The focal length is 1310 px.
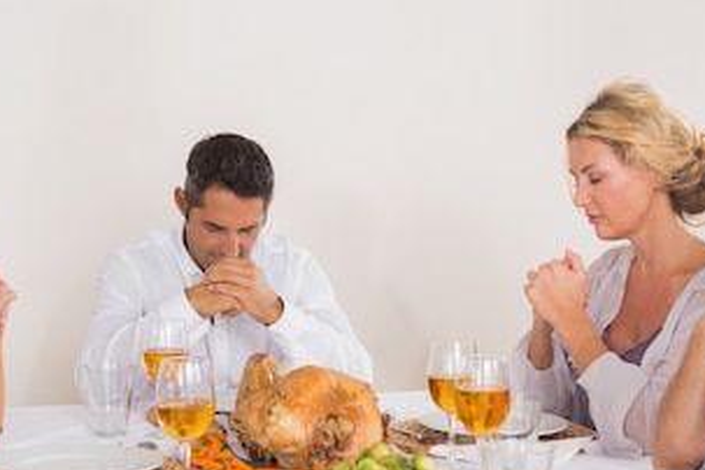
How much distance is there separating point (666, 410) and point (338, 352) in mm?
1062

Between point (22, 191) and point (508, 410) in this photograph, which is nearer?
point (508, 410)

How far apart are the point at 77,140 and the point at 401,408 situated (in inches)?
57.0

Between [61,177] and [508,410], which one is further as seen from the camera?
[61,177]

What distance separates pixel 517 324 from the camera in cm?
401

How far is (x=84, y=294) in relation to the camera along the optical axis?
365 cm

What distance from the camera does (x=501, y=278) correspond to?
13.1 feet

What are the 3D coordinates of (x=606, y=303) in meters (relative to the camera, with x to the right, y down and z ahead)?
(0.54, 0.15, 2.80)

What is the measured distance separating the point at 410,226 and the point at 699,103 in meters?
1.02

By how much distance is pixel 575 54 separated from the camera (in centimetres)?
400

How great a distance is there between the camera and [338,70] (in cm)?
379

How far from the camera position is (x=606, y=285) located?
9.27 ft

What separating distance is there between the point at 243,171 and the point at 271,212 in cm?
80

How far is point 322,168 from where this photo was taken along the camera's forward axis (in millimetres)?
3797

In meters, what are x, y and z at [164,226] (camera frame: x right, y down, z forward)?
(-0.52, -0.02, 3.65)

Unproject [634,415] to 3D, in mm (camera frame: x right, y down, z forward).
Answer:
(486, 311, 2236)

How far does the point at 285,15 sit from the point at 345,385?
6.73 feet

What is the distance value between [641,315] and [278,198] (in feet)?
4.41

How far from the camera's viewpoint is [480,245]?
156 inches

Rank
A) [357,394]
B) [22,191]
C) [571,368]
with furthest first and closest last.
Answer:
1. [22,191]
2. [571,368]
3. [357,394]

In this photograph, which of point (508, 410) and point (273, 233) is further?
point (273, 233)

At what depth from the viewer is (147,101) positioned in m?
3.64

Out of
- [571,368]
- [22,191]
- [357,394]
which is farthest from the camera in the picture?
[22,191]
